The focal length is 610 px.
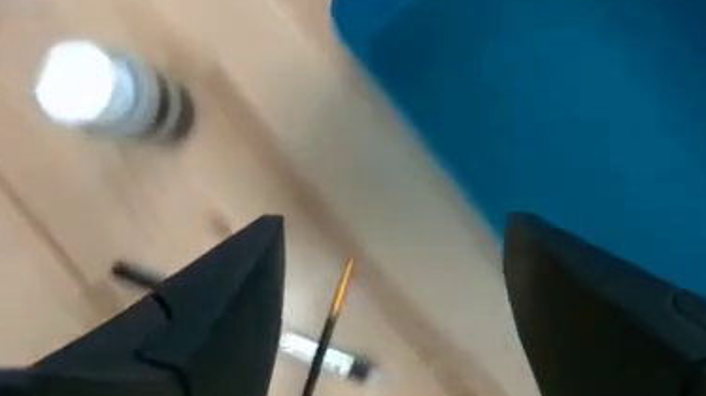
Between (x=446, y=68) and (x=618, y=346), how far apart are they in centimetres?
23.9

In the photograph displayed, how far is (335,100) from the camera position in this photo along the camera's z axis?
0.298 meters

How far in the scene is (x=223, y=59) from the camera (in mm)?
299

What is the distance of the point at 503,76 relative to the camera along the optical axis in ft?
0.971

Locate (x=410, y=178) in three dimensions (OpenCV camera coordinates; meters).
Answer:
(0.028, -0.010, 0.298)

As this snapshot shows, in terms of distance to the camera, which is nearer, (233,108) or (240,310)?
(240,310)

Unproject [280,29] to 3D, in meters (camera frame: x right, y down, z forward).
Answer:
(-0.036, -0.083, 0.298)

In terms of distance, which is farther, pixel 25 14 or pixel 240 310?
pixel 25 14

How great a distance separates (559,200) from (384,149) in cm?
8.7

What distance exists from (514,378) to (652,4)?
0.629ft

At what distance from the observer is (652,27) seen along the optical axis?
293mm

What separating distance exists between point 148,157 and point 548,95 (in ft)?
0.646

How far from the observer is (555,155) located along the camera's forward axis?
29.6 cm

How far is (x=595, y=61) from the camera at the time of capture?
0.967 ft

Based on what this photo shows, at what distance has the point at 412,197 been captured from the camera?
29.8 cm

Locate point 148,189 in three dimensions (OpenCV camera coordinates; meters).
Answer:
(-0.100, -0.005, 0.301)

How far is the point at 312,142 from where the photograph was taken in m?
0.299

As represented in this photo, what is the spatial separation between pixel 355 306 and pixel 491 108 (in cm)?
11.5

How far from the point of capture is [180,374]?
0.061 m

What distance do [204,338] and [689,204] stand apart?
289 millimetres
